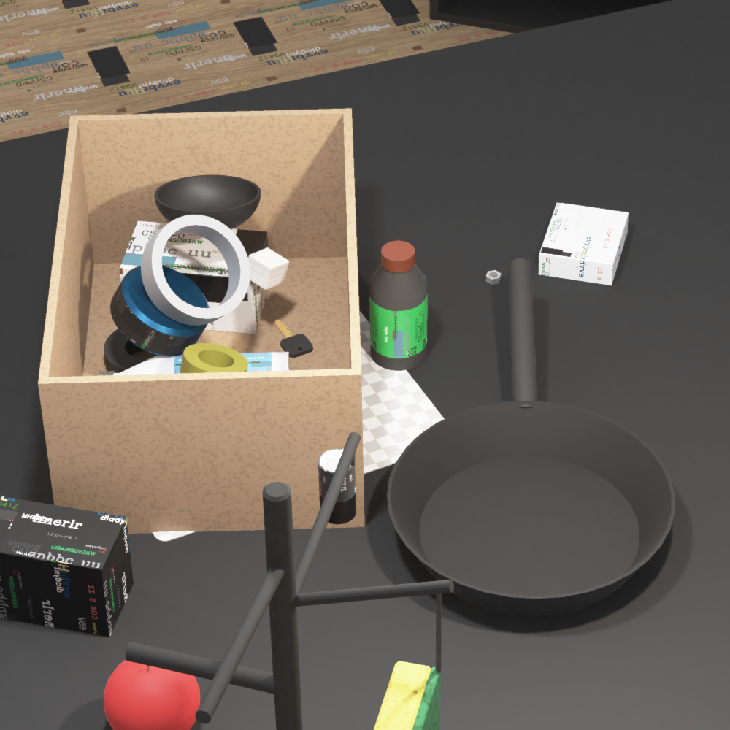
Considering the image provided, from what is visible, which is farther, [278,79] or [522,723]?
[278,79]

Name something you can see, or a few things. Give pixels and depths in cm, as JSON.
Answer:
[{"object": "bowl", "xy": [209, 198], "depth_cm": 223.1}, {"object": "bottle", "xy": [398, 309], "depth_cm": 215.9}]

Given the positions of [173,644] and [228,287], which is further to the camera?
[228,287]

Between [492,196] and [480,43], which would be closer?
[492,196]

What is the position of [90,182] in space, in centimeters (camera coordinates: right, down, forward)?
(-25.8, -17.1, 226.9)

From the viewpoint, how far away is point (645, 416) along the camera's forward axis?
2.154m

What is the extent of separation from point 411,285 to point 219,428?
0.269m

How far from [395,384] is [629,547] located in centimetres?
29.1

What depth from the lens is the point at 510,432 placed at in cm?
210.6

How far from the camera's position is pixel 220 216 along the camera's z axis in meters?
2.150

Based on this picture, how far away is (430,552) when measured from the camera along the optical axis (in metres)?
2.020

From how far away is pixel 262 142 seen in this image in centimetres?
224.5

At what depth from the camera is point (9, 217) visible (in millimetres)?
2395

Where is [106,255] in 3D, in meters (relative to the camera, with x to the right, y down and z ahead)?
(-0.249, -0.105, 2.325)

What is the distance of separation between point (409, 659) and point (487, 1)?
2.515m

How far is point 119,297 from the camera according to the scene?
83.68 inches

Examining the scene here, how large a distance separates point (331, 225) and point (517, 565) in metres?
0.454

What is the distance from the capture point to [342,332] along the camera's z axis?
224.6 centimetres
